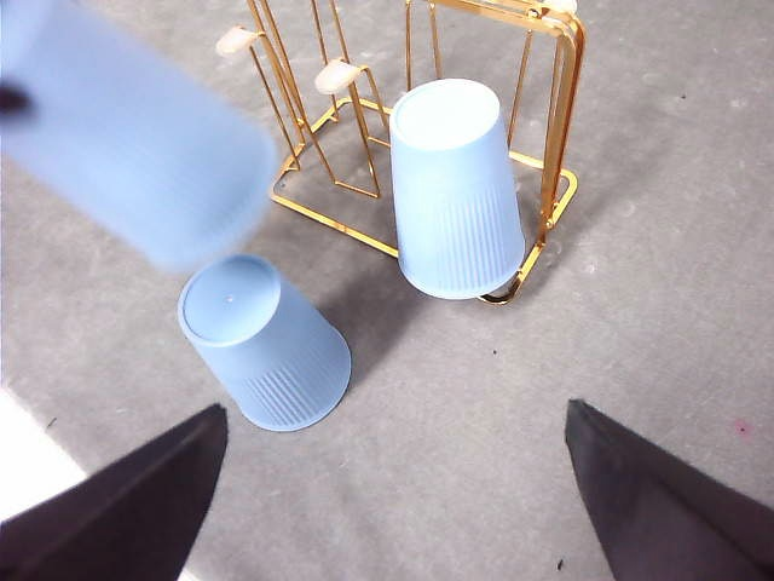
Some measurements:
Operator: which one's farther from the fingertips, the bottom cup near (265, 343) or the cupholder? Format: JSON
Robot: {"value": "cupholder"}
Operator: Relative to the photo, should the bottom cup near (265, 343) be pushed down or up so it arrives at the top cup near (457, 187)? Format: JSON
Robot: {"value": "up"}
Operator: relative to the camera, is the cupholder farther or closer than the top cup near (457, 187)? Format: JSON
Robot: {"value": "farther"}
